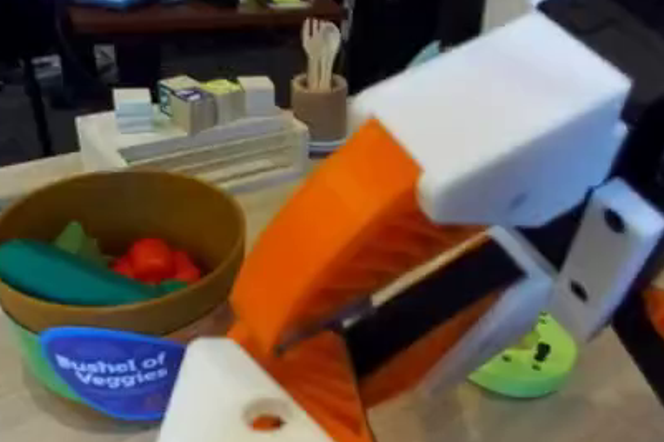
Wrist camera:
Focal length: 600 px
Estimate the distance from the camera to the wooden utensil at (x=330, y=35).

It's 0.633 meters away.

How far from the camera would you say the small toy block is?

I'd say 0.571 meters.

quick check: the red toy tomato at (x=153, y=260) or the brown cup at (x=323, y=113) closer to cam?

The red toy tomato, by the look of it.

